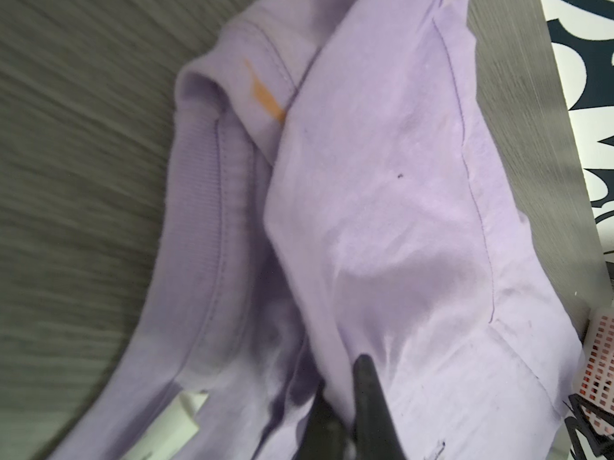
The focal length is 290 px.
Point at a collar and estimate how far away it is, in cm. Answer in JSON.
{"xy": [206, 191], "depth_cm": 8.6}
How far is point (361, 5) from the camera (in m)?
0.094
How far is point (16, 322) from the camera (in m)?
0.070
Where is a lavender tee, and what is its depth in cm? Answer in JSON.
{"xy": [392, 209], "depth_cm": 12.7}
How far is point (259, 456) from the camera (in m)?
0.111
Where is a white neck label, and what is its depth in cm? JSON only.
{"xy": [182, 420], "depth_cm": 8.8}
